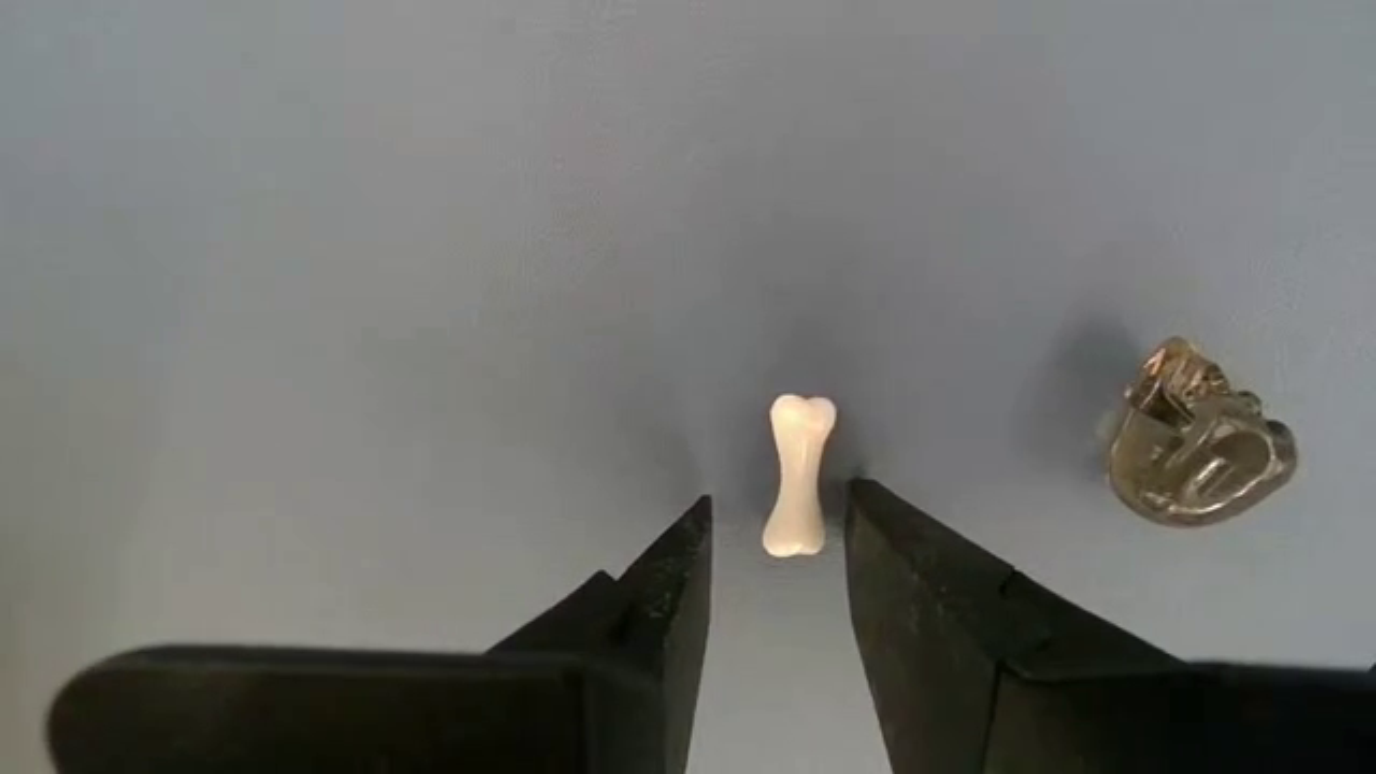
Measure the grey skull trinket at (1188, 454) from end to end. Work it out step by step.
Physical size ≈ 2.1 cm
Opposite edges: (1140, 514), (1242, 389)
Size in pixels = √((1242 - 1140)² + (514 - 389)²) = 161 px
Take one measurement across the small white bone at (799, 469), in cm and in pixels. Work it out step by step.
Physical size ≈ 2.5 cm
Opposite edges: (794, 554), (805, 396)
Size in pixels = √((805 - 794)² + (554 - 396)²) = 158 px
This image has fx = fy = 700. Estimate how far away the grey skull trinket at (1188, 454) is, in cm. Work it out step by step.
Distance = focal length × physical size / size in pixels = 700 × 2.1 / 161 = 9.1 cm
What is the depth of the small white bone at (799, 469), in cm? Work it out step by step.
Distance = focal length × physical size / size in pixels = 700 × 2.5 / 158 = 11.1 cm
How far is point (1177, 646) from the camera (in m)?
0.11
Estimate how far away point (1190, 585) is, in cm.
11.1
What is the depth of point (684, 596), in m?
0.07
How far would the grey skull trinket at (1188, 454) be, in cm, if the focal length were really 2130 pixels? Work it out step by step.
Distance = focal length × physical size / size in pixels = 2130 × 2.1 / 161 = 27.8 cm
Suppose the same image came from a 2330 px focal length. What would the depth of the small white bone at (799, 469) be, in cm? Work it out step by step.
Distance = focal length × physical size / size in pixels = 2330 × 2.5 / 158 = 36.9 cm
